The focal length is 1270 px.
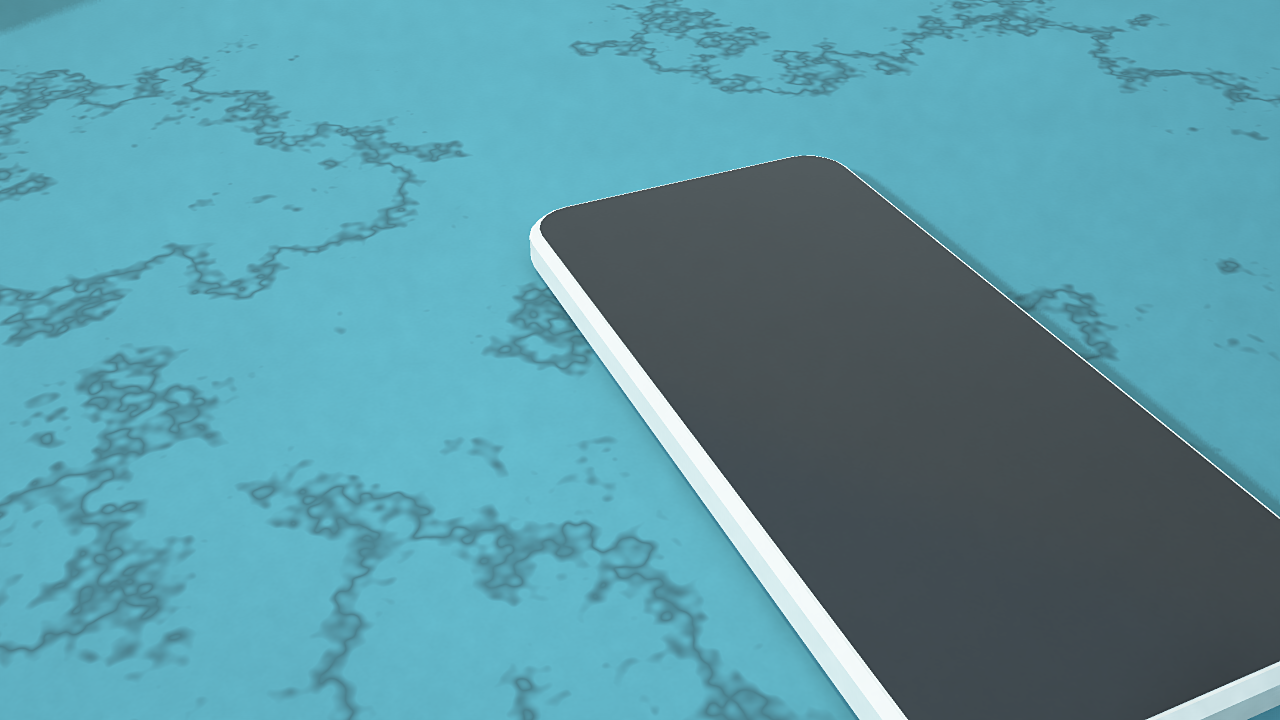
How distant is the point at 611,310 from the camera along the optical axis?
0.732 feet

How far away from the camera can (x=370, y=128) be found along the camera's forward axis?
29.9cm

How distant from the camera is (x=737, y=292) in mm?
228

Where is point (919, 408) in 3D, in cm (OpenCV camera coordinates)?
(4.4, 0.8, 20.1)

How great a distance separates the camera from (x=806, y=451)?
7.57 inches

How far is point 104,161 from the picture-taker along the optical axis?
28.6 cm

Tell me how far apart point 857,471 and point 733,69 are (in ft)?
0.542

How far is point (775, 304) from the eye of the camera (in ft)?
0.736

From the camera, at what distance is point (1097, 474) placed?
7.40 inches

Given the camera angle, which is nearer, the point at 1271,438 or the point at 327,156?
the point at 1271,438

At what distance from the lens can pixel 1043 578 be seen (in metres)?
0.171

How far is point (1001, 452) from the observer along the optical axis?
0.192m

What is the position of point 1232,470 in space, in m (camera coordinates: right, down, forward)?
(0.094, 0.018, 0.201)

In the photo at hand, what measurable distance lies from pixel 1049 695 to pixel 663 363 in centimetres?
8.3

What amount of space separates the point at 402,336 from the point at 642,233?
5.0cm

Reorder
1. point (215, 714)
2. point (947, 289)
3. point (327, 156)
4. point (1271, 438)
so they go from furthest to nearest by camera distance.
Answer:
point (327, 156) > point (947, 289) > point (1271, 438) > point (215, 714)

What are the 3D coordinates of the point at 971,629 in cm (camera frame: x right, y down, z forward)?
(4.3, 3.5, 16.4)

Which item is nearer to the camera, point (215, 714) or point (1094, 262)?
point (215, 714)

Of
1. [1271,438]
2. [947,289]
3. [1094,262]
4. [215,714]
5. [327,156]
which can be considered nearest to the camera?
[215,714]

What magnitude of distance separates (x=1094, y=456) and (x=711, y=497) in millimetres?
58

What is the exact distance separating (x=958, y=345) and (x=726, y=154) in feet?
0.304

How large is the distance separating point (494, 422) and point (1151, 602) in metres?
0.104
